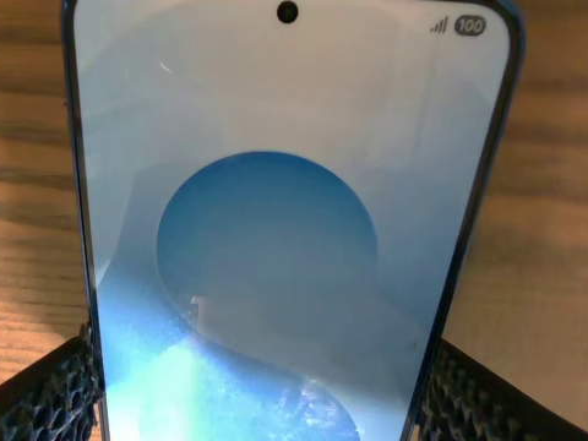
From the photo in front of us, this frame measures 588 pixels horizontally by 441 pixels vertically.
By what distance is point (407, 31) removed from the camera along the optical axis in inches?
2.55

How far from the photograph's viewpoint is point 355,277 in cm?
8.1

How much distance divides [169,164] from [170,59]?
18 millimetres

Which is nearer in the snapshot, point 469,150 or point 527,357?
point 469,150

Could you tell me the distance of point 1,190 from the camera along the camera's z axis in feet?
0.271

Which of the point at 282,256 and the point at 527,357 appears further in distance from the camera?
the point at 527,357

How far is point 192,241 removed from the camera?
0.253ft

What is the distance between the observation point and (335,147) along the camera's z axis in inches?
2.83

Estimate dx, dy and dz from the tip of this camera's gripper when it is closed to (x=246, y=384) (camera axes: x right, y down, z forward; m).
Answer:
(-0.002, 0.003, -0.006)

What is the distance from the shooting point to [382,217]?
77 mm

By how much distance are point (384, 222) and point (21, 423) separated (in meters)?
0.074

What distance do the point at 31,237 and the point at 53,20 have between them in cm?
4.7

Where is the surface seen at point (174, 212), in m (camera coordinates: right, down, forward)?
(-0.023, -0.002, 0.075)

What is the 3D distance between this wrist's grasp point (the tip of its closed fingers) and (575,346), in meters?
0.077

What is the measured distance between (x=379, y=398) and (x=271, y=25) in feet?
0.265

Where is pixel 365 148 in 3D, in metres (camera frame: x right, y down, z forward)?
(0.013, -0.013, 0.072)

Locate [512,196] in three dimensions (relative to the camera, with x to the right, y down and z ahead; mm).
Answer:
(45, -5, 87)

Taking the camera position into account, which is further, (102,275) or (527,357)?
(527,357)

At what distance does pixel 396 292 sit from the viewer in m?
0.083

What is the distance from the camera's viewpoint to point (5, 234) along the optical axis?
0.284 feet

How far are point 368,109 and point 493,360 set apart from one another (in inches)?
2.85

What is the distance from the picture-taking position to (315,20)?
0.211 feet

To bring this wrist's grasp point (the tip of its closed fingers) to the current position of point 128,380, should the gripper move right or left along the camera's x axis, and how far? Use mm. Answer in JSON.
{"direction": "left", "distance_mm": 29}
